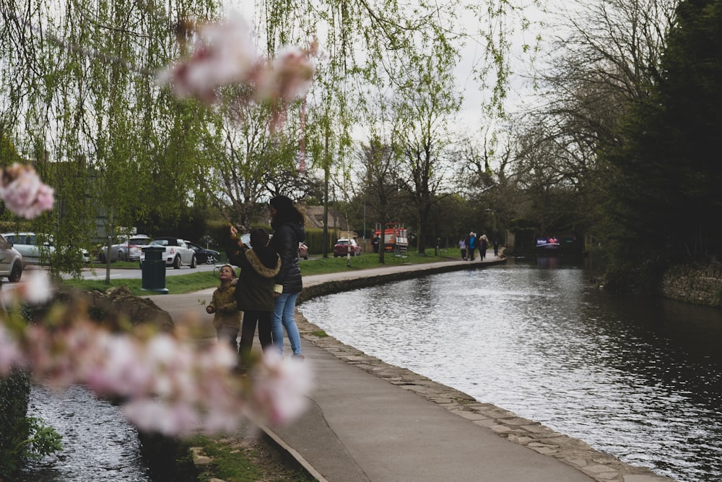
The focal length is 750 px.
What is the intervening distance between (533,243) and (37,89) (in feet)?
220

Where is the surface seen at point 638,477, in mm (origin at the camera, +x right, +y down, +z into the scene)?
(2050, 1744, 5547)

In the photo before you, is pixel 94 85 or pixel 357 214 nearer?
pixel 94 85

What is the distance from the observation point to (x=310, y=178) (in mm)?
62750

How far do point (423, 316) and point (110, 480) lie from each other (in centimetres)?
1252

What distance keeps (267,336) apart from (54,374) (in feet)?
24.9

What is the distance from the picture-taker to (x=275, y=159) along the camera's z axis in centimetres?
1190

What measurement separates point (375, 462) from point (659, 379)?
6386mm

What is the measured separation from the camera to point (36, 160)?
596 cm

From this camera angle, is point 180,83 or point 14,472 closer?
point 180,83

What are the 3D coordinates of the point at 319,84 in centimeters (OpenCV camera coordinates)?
(-38, -145, 695)

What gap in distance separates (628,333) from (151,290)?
12624mm

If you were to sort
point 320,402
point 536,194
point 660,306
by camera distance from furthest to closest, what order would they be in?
1. point 536,194
2. point 660,306
3. point 320,402

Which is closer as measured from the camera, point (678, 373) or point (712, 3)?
point (678, 373)

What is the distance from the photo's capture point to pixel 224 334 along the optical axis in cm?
884

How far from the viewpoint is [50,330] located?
1.30 meters

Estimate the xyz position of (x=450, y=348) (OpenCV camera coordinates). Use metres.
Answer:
(1.58, 1.90, 13.30)

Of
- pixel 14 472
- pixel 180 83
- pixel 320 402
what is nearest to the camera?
pixel 180 83

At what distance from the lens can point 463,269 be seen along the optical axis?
4281 cm

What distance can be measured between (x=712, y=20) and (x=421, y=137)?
30.3 m

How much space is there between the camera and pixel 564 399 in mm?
9172

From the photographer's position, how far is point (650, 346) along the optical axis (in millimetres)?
13555

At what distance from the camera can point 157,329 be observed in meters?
1.14
